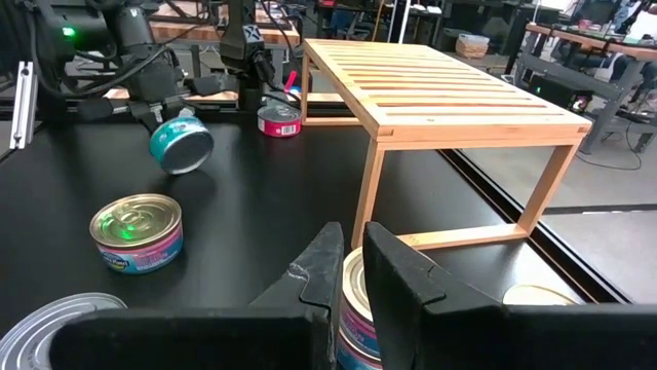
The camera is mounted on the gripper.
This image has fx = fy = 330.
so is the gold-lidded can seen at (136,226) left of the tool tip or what yes
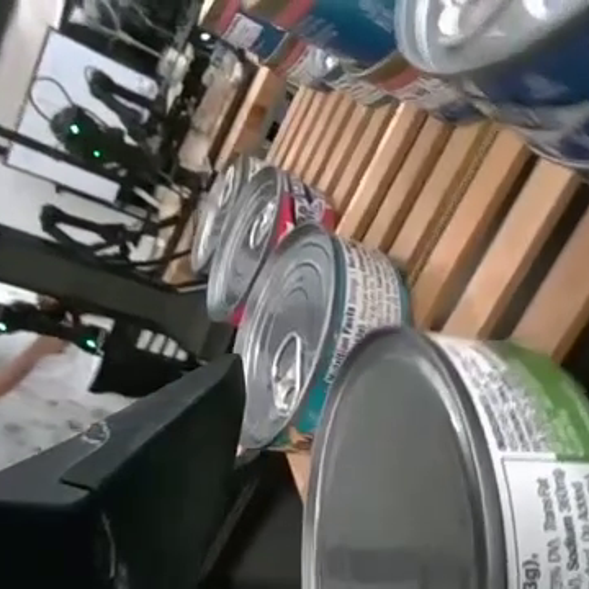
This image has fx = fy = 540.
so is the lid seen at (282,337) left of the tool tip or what yes
